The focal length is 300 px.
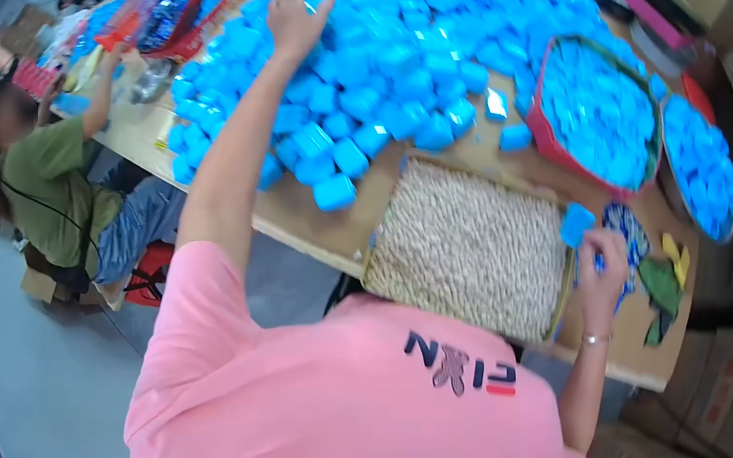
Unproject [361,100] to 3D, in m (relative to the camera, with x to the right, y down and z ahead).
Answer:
(-0.008, -0.203, 0.440)

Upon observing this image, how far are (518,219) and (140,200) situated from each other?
1069 mm

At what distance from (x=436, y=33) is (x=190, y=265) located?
59.9cm

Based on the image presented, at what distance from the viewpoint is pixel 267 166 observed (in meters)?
0.46

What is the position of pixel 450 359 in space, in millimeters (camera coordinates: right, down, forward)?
(79, 124, 255)

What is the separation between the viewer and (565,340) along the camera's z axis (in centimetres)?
41.1

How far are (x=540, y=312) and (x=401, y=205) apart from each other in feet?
0.89

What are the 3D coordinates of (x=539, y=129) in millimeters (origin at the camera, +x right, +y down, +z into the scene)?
(285, -167, 412)

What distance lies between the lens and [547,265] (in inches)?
15.76

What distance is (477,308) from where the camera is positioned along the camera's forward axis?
389 mm

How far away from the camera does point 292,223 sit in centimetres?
49.8

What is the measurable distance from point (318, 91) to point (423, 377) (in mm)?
419

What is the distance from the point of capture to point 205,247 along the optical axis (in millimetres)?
241

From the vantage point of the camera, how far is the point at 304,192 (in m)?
0.50

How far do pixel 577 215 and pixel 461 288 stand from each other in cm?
20.7

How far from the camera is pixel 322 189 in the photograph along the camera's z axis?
1.477 ft

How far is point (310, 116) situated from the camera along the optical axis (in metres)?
0.47

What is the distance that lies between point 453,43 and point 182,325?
0.62m
